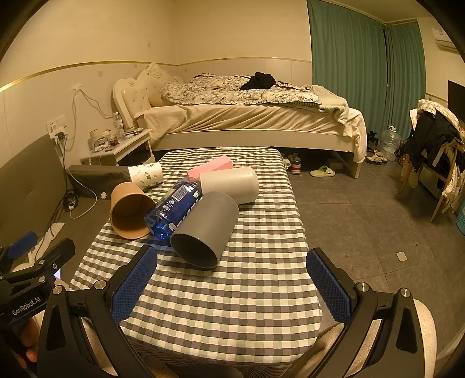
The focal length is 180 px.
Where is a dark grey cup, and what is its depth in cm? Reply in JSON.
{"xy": [205, 230], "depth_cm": 21.1}
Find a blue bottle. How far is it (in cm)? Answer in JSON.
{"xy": [174, 208], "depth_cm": 25.6}
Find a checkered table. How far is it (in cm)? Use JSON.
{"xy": [232, 291], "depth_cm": 20.6}
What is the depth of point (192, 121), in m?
1.28
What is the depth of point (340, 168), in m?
1.50
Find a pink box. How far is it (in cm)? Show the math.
Position in the image: (211, 166)
Edge pixels: (187, 175), (230, 160)
Size in the image = sqrt((230 - 187)^2 + (175 - 160)^2) = 46 px
Physical size ≈ 9.6 cm
Depth = focal length * physical size / size in the image = 180 * 9.6 / 46 = 37.6 cm
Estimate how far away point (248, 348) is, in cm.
14.1
